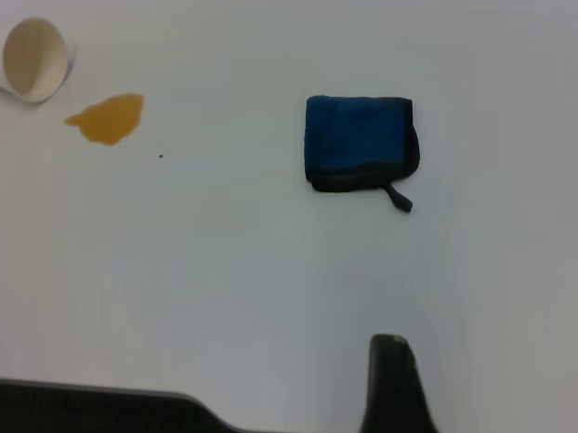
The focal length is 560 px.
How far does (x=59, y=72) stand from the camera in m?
0.654

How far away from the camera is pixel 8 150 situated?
60.0cm

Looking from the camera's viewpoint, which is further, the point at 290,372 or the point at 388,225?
the point at 388,225

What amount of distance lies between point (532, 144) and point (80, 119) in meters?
0.483

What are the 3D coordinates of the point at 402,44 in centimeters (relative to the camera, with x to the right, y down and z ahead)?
(13.4, -20.4, 67.4)

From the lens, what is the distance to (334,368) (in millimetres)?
475

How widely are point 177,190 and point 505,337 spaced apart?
335mm

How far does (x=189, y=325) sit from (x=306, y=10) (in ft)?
1.393

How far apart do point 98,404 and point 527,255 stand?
1.308ft

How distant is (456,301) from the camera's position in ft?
1.657

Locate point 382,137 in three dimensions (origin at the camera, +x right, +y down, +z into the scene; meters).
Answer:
(0.096, -0.081, 0.581)

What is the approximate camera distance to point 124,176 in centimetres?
58.1

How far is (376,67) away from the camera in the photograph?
25.81 inches

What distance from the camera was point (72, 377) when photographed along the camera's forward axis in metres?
0.475

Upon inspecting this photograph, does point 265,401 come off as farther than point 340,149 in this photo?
No

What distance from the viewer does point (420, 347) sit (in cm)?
48.4

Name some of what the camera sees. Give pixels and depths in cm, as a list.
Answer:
- stain [107,118]: 62.1 cm
- rag [360,140]: 57.9 cm
- cup [34,59]: 63.3 cm

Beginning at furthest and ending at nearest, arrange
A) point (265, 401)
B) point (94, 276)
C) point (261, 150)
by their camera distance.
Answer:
point (261, 150)
point (94, 276)
point (265, 401)
